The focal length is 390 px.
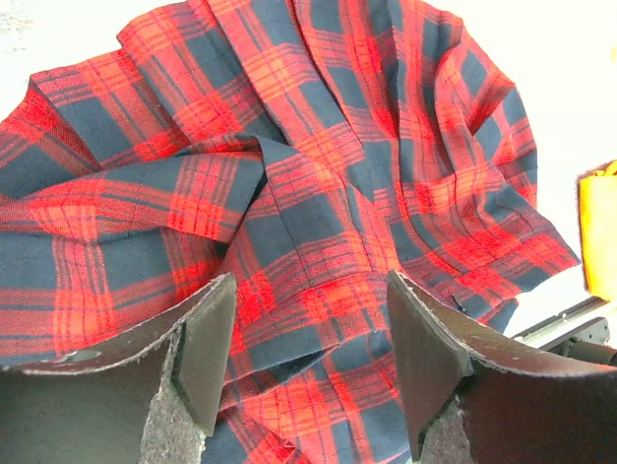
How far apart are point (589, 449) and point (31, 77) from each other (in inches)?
13.65

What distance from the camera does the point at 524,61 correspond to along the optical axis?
0.506 metres

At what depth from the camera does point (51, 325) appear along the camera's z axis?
25.5 cm

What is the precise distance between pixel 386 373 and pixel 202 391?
0.945 feet

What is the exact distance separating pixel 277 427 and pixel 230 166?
7.83 inches

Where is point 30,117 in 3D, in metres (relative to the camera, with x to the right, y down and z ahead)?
(-0.199, -0.082, 0.276)

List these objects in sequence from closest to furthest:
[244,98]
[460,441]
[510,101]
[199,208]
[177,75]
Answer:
[460,441] → [199,208] → [177,75] → [244,98] → [510,101]

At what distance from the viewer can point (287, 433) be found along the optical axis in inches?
11.47

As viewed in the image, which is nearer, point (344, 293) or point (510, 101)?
point (344, 293)

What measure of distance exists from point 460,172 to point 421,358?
0.305m

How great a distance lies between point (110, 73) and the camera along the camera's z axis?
0.298 meters

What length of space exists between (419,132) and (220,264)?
23.2 cm

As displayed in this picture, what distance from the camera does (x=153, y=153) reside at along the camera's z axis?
306 millimetres

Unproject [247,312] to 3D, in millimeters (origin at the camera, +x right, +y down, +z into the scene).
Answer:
(-41, 54, 257)

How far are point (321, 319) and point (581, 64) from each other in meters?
0.591

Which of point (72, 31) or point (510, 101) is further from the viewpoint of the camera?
point (510, 101)

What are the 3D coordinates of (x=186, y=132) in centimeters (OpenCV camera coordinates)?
(-9.7, -7.9, 30.7)

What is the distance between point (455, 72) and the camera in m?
0.429

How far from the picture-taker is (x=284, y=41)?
0.332m

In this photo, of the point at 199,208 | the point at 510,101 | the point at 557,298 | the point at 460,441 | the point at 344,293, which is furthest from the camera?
the point at 557,298

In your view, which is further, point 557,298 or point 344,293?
point 557,298

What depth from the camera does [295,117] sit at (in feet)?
1.075

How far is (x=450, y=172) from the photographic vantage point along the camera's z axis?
372mm
